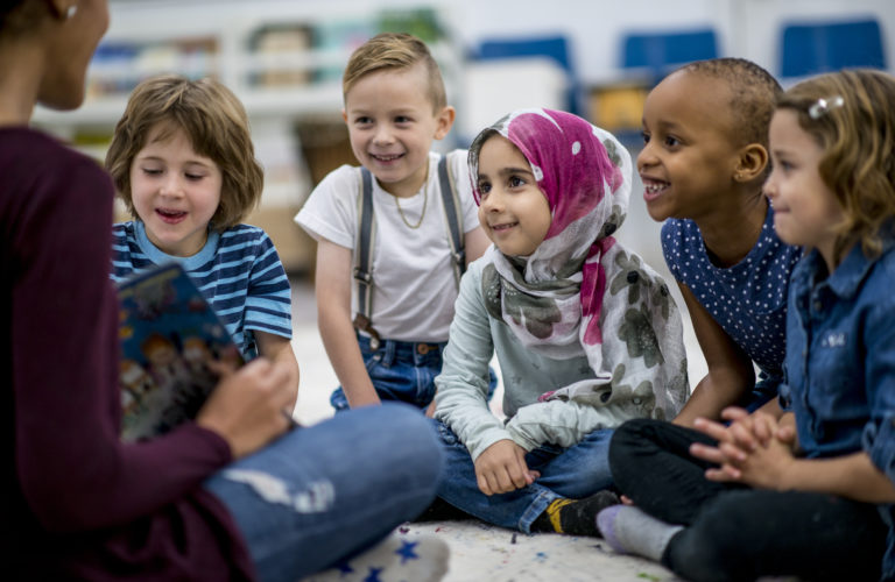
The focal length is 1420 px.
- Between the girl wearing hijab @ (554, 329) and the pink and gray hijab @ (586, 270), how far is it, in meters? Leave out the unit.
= 0.11
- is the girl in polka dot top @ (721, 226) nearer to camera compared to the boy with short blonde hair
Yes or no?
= Yes.
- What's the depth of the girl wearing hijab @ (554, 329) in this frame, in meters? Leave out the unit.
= 2.24
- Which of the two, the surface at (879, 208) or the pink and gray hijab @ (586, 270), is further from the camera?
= pink and gray hijab @ (586, 270)
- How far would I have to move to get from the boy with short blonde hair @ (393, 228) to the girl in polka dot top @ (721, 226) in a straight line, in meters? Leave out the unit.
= 0.69
